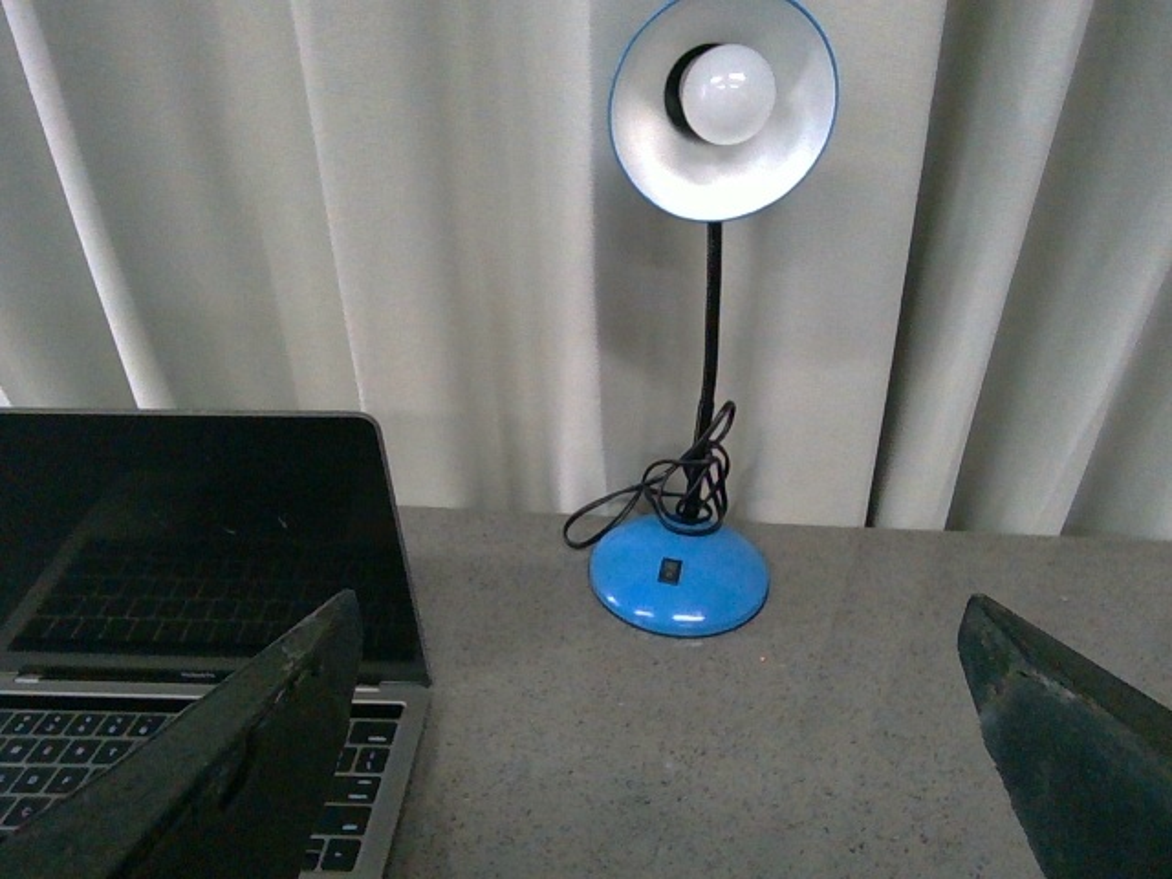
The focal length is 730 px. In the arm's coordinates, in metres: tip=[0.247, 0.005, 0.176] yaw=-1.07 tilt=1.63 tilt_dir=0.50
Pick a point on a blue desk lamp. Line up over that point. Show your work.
Blue desk lamp: pixel (726, 83)
Going straight down, the gripper lands: below the image
Gap right in the image ≈ 0.064 m
Gap up in the image ≈ 0.340 m
Image right, in the arm's axes = (cos(yaw), sin(yaw)) = (cos(-1.07), sin(-1.07)) = (0.480, -0.877)
Image up, in the arm's axes = (-sin(yaw), cos(yaw)) = (0.877, 0.480)
Move = gap right × image right + gap up × image up = 0.064 × (0.480, -0.877) + 0.340 × (0.877, 0.480) = (0.329, 0.107) m
Goal = tip + move = (0.247, 0.005) + (0.329, 0.107) = (0.576, 0.112) m
Length of the move = √(0.329² + 0.107²) = 0.346 m
Lined up before the move (within 0.02 m)? 0.346 ≥ 0.02, so no
